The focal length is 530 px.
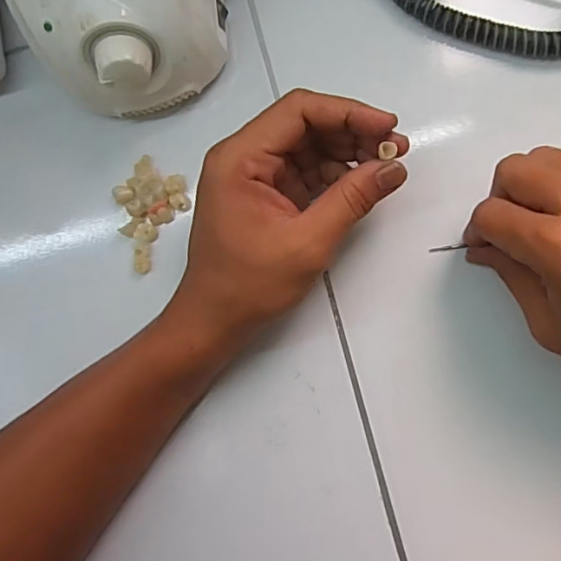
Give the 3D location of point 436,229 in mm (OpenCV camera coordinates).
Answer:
(96, -32, 311)

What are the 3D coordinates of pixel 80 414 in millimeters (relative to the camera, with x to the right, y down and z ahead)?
(-98, 63, 300)

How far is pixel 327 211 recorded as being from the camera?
10.19 inches

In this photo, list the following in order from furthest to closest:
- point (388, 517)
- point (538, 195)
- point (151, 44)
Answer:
point (388, 517)
point (151, 44)
point (538, 195)

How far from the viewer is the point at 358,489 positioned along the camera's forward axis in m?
0.332

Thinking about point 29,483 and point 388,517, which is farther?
point 388,517

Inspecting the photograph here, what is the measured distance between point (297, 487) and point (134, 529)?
0.095 m

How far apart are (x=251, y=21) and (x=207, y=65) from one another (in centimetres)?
5.0

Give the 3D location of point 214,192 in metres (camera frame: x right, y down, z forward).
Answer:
(-0.030, -0.044, 0.258)

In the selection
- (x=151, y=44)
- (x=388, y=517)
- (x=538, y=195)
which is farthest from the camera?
(x=388, y=517)

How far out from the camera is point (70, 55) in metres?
0.285

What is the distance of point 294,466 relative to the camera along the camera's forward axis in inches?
13.43

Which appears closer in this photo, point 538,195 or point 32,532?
point 538,195

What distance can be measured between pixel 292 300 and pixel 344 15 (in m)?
0.188

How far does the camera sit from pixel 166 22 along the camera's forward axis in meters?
0.276

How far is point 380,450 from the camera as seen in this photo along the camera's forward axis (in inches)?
12.95

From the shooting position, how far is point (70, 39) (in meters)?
0.278

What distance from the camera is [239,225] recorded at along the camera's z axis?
255mm

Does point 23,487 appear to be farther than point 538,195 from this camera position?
Yes

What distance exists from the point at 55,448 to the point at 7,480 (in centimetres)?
2.4

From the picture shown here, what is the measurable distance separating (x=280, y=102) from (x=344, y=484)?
225 millimetres

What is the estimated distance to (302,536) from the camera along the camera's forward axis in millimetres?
343

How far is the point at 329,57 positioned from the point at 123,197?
0.510ft
